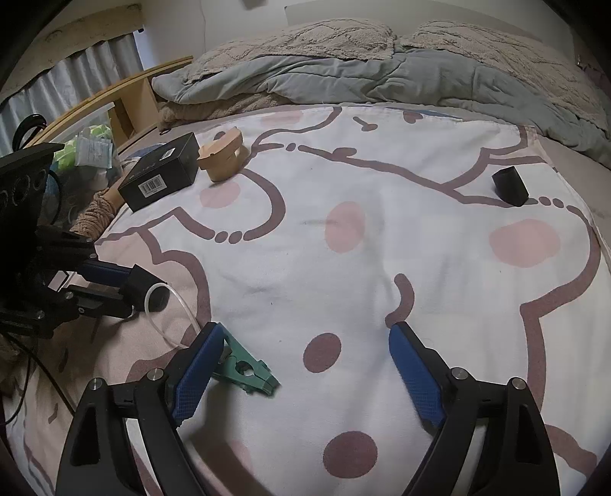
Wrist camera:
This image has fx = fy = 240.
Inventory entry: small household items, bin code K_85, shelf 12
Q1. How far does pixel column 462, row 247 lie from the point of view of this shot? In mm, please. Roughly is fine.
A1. It's 121 millimeters away.

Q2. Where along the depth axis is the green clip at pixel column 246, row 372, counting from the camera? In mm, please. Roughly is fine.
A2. Roughly 100 millimeters.

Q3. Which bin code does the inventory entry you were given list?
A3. K_85

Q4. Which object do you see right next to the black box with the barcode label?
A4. A tan, wood-coloured object is right next to the black box.

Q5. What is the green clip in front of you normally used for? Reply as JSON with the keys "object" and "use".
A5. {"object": "green clip", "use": "pinching things to hold them together or in place"}

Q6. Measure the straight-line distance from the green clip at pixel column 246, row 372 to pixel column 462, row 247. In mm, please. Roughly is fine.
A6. I'd say 139 millimeters.

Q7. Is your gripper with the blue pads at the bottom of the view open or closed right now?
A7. Open

